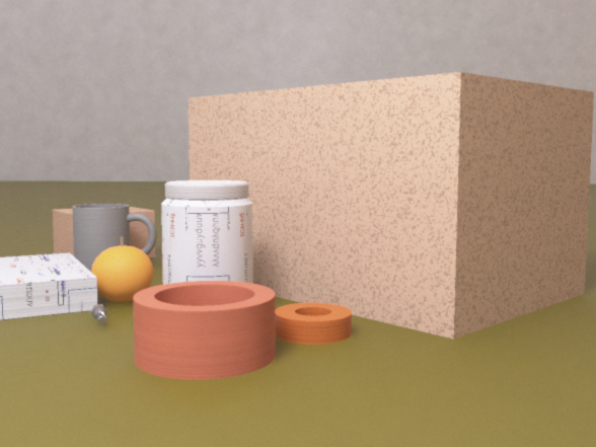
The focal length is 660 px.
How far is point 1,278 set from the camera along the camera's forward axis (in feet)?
2.095

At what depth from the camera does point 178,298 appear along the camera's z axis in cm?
53.4

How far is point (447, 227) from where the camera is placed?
0.555 metres

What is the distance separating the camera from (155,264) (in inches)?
36.13

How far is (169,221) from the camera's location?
60.5 centimetres

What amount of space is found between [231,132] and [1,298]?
29.7 centimetres

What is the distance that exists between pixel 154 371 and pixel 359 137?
0.284 m

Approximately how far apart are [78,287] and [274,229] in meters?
0.207

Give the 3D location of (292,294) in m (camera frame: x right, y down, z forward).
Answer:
(-0.006, 0.074, 0.698)

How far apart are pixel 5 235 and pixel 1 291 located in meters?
0.659

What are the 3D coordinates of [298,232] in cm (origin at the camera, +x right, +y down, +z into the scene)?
(0.1, 0.9, 68.4)

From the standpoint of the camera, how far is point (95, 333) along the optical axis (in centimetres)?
56.9

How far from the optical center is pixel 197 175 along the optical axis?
31.68 inches

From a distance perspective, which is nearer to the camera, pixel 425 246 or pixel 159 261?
pixel 425 246

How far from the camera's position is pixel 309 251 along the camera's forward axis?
675 mm

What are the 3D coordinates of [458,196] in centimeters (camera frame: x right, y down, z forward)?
(13.2, -2.3, 54.7)

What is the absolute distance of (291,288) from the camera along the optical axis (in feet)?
2.291

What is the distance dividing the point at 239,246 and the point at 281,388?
196mm

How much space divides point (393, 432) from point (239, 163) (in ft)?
1.412
